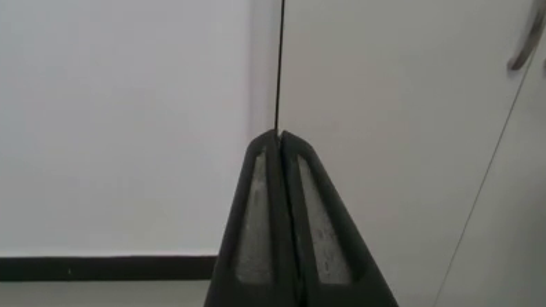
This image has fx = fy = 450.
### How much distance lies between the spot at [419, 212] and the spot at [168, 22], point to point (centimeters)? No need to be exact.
37 centimeters

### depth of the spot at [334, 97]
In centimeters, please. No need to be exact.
37 centimeters

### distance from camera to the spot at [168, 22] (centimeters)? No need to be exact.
56 centimeters

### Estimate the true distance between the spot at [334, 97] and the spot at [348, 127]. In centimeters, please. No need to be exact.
3 centimeters

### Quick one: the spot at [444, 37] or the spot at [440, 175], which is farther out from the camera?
the spot at [440, 175]

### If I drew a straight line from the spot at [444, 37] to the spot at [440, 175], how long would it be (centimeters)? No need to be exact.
14 centimeters

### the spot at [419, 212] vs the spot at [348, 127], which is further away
the spot at [419, 212]

